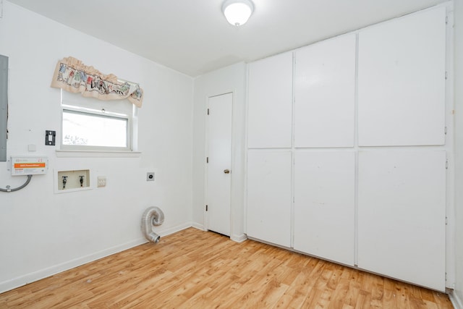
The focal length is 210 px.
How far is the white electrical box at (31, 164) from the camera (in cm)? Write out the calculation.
Edge pixels: (10, 166), (47, 166)
Physical size ≈ 36.0 cm
Size in the image = 47 − 10 = 37 px
Depth = focal length × physical size ÷ size in the image = 210 × 36.0 ÷ 37 = 204.3 cm
